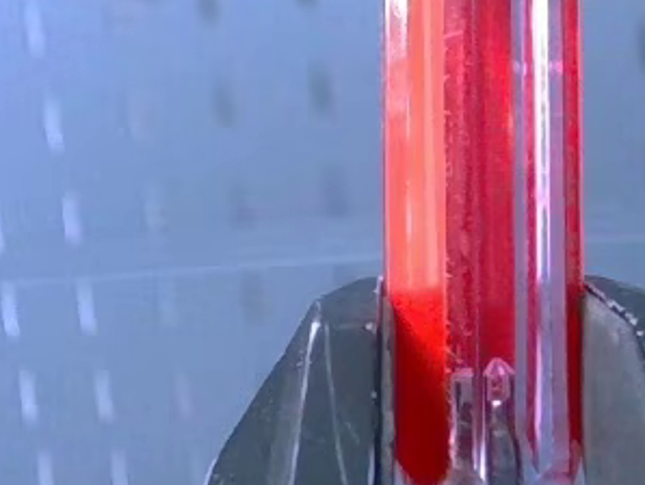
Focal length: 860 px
How far off is the red-handled screwdriver at (x=481, y=254) from whoever took this picture, in centimeters? Leave out the unit. 9.3
From the camera, how far is the surface at (x=388, y=468), in centimeters? Leave out the unit. 6.9
Is the surface at (x=180, y=163) further away from the camera than the surface at (x=481, y=330)? Yes.
If I'm looking through this camera, how far away is the surface at (x=550, y=252), in centimeters? Leave out the unit. 9.4
i need the depth for the surface at (x=494, y=156)
Use centimeters. Leave out the unit. 9.3
Quick one: depth of the surface at (x=224, y=14), in centimeters? Leave out the unit. 21.6
The surface at (x=511, y=128): less than 3.8 cm from camera? No.
How far is the surface at (x=224, y=14) located from the red-handled screwdriver at (x=481, y=254), in centimeters? Leave out the unit. 14.3
